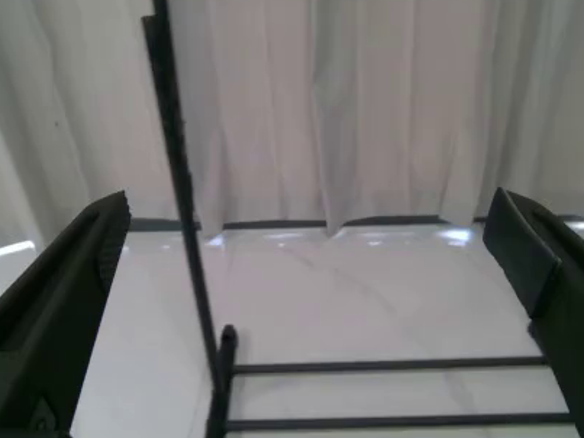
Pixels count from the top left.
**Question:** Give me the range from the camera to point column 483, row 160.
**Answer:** 1.41m

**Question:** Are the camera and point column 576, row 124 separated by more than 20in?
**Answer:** yep

